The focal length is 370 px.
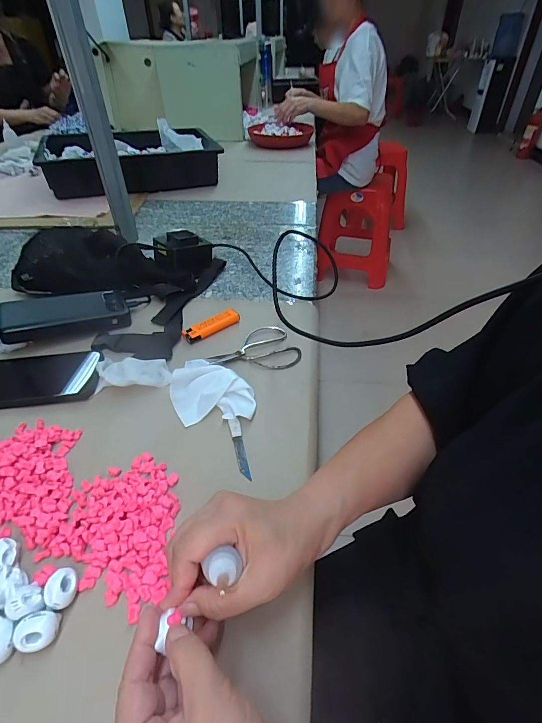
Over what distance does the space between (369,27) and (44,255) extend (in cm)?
171.0

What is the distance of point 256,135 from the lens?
4.699ft

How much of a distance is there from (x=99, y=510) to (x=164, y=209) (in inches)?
31.56

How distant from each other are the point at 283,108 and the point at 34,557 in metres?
1.57

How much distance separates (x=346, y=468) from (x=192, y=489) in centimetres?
14.0

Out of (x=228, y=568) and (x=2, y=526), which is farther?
(x=2, y=526)

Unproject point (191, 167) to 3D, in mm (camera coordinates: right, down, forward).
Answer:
(-210, -511, 984)

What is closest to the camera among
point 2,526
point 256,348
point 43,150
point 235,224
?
point 2,526

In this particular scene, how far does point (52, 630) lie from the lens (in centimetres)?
25.2

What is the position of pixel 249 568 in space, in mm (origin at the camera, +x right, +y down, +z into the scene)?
(-13, 130, 235)

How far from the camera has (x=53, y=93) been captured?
198.9 cm

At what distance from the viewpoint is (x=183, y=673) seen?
19.5cm

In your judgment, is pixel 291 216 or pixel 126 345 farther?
pixel 291 216

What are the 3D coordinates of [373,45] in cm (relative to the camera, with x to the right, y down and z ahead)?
(42.0, -129.2, 152.9)

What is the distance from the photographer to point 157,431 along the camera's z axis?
39.1 cm

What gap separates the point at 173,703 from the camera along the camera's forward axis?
0.708 feet

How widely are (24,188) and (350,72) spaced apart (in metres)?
1.32

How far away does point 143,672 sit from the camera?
0.677 ft

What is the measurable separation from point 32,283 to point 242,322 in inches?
14.53

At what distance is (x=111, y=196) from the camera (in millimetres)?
703

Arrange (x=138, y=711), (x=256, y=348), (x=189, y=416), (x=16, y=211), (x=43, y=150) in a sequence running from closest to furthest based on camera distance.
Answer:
(x=138, y=711) → (x=189, y=416) → (x=256, y=348) → (x=43, y=150) → (x=16, y=211)

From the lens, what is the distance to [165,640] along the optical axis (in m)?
0.22
